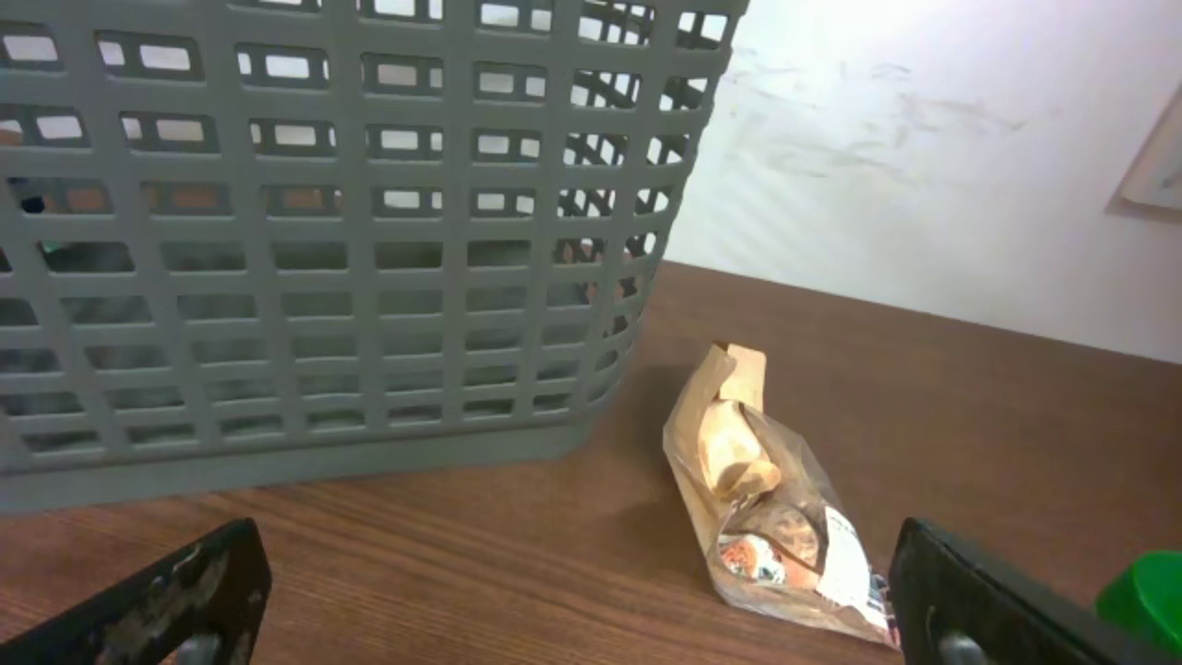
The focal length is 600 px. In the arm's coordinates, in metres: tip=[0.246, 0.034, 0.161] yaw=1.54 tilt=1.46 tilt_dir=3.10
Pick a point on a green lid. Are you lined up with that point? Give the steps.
Green lid: at (1138, 603)
Going straight down, the gripper lands: below the picture
Offset right in the picture: about 0.214 m
Offset up in the picture: about 0.073 m
Picture right, in the arm's axes = (cos(yaw), sin(yaw)) = (cos(1.54), sin(1.54)) = (0.031, 1.000)
Picture up, in the arm's axes = (-sin(yaw), cos(yaw)) = (-1.000, 0.031)
Move = offset right * picture right + offset up * picture up = 0.214 * (0.031, 1.000) + 0.073 * (-1.000, 0.031) = (-0.066, 0.216) m
New position = tip + move = (0.246, 0.034) + (-0.066, 0.216) = (0.180, 0.250) m
Distance to move = sqrt((-0.066)^2 + 0.216^2) = 0.226 m
Lined up (within 0.02 m)? 0.226 >= 0.02, so no
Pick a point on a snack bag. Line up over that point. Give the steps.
Snack bag: at (778, 536)
Going straight down, the gripper lands: below the picture
Offset right in the picture: about 0.100 m
Offset up in the picture: about 0.115 m
Picture right, in the arm's axes = (cos(yaw), sin(yaw)) = (cos(1.54), sin(1.54)) = (0.031, 1.000)
Picture up, in the arm's axes = (-sin(yaw), cos(yaw)) = (-1.000, 0.031)
Move = offset right * picture right + offset up * picture up = 0.100 * (0.031, 1.000) + 0.115 * (-1.000, 0.031) = (-0.112, 0.104) m
New position = tip + move = (0.246, 0.034) + (-0.112, 0.104) = (0.134, 0.138) m
Distance to move = sqrt((-0.112)^2 + 0.104^2) = 0.153 m
Already lined up (within 0.02 m)? 0.153 >= 0.02, so no
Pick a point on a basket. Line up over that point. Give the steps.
Basket: at (342, 193)
Going straight down, the gripper lands: below the picture
Offset right in the picture: about -0.087 m
Offset up in the picture: about 0.143 m
Picture right, in the arm's axes = (cos(yaw), sin(yaw)) = (cos(1.54), sin(1.54)) = (0.031, 1.000)
Picture up, in the arm's axes = (-sin(yaw), cos(yaw)) = (-1.000, 0.031)
Move = offset right * picture right + offset up * picture up = -0.087 * (0.031, 1.000) + 0.143 * (-1.000, 0.031) = (-0.146, -0.083) m
New position = tip + move = (0.246, 0.034) + (-0.146, -0.083) = (0.100, -0.049) m
Distance to move = sqrt((-0.146)^2 + (-0.083)^2) = 0.168 m
Already lined up (within 0.02 m)? 0.168 >= 0.02, so no
